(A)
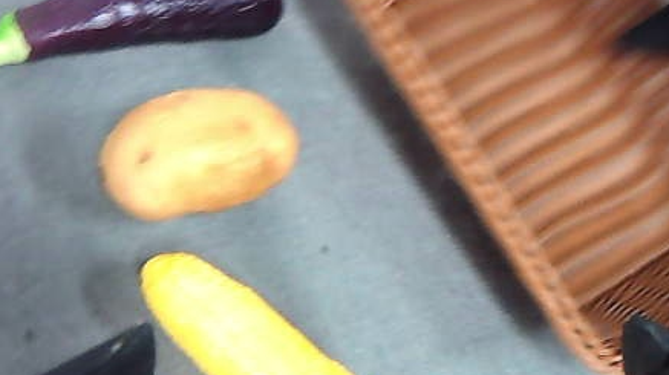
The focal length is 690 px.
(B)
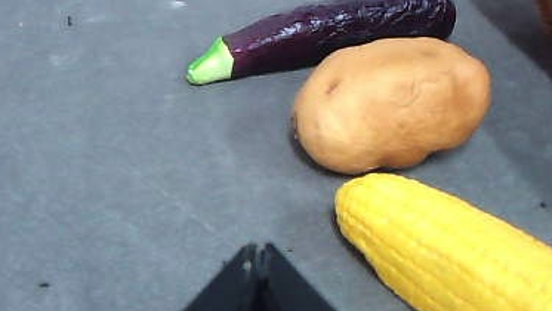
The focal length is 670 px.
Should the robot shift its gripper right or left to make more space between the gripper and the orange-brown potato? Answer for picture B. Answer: left
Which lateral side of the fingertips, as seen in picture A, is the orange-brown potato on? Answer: left
